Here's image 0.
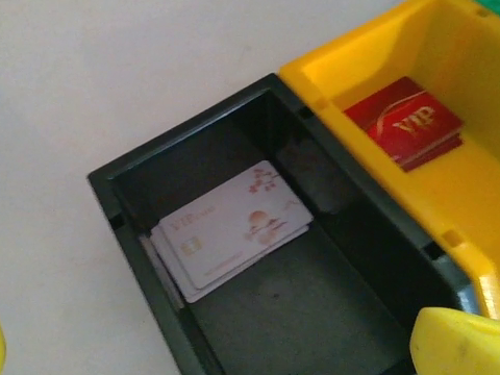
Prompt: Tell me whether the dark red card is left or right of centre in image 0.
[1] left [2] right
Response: [2] right

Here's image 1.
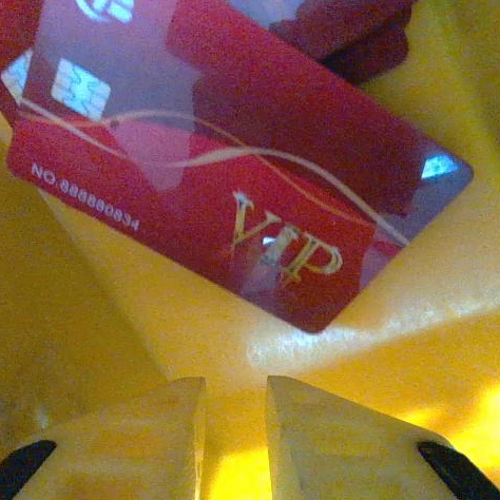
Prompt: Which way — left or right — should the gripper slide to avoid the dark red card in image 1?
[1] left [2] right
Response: [2] right

